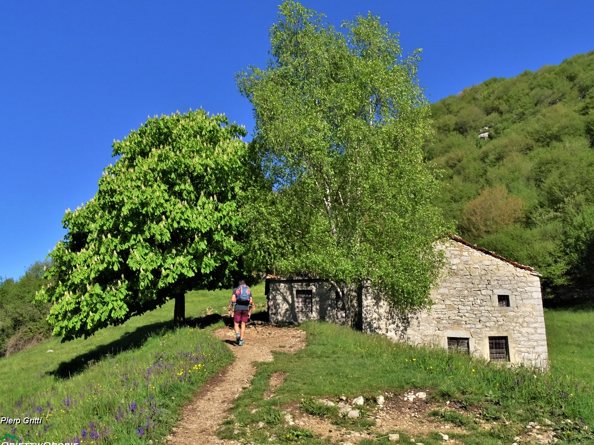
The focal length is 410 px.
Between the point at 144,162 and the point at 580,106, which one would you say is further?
the point at 580,106

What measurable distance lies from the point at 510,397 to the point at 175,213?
12612 millimetres

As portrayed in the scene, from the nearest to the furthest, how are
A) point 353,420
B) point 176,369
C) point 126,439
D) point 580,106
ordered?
1. point 126,439
2. point 353,420
3. point 176,369
4. point 580,106

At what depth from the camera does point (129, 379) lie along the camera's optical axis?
424 inches

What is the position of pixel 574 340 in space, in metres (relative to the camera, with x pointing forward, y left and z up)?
(25.37, -16.94, -7.18)

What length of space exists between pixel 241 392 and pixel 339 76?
51.0ft

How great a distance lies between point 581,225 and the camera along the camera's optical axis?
36.6m

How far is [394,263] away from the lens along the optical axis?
17142 mm

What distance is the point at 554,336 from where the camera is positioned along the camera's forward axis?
2657 centimetres

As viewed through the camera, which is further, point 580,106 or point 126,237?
point 580,106

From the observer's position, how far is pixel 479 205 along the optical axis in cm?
5110

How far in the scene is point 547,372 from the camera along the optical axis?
1072 cm

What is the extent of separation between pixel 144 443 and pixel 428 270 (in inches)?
575

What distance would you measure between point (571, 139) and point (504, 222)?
1130 inches

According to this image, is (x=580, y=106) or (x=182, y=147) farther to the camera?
(x=580, y=106)

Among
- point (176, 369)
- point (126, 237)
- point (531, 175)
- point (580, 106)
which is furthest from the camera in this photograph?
point (580, 106)

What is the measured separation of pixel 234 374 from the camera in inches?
455

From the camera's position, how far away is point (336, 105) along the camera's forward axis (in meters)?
18.7

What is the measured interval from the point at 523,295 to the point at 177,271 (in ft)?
53.7

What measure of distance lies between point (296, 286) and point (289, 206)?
19.8 ft

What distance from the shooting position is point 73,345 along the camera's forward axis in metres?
32.6

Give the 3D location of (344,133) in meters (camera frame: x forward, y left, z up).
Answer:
(17.73, -2.06, 3.86)

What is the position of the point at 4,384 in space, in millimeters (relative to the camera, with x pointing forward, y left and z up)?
(23780, 17028, -9416)
